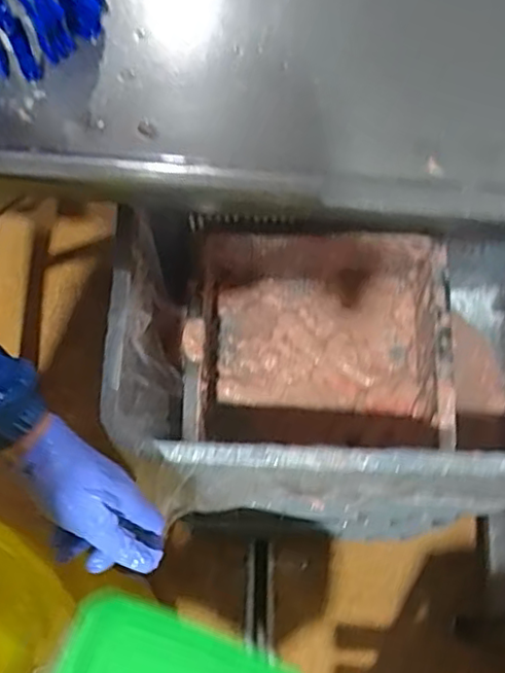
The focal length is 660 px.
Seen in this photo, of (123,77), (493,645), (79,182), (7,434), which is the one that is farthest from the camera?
(493,645)

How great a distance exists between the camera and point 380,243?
0.902 metres

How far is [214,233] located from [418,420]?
0.365 meters

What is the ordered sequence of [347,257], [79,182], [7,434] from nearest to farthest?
1. [7,434]
2. [79,182]
3. [347,257]

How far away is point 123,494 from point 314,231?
0.486 meters

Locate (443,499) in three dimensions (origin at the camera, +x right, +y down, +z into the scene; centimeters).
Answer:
(23.4, 20.3, 78.0)

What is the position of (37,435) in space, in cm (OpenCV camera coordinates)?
(-16.0, 7.6, 48.1)

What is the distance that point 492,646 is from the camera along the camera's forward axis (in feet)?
4.073

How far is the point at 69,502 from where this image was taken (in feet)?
1.593

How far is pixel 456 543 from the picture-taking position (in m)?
1.306

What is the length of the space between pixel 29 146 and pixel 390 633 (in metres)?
1.145

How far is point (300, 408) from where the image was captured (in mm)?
916

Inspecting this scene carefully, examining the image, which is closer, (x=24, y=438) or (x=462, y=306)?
(x=24, y=438)

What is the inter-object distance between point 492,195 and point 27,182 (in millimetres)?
453

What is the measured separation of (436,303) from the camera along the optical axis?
2.809 feet

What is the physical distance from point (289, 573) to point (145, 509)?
924mm

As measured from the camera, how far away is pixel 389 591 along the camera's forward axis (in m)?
1.288

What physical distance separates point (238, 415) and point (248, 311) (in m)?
0.153

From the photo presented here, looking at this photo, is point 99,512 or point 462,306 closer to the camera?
point 99,512

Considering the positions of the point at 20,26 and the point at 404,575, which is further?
the point at 404,575

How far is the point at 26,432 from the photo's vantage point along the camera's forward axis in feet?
1.570

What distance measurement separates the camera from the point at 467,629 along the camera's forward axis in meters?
1.266

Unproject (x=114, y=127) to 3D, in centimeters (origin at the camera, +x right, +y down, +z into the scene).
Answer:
(-13.9, -20.1, 71.5)
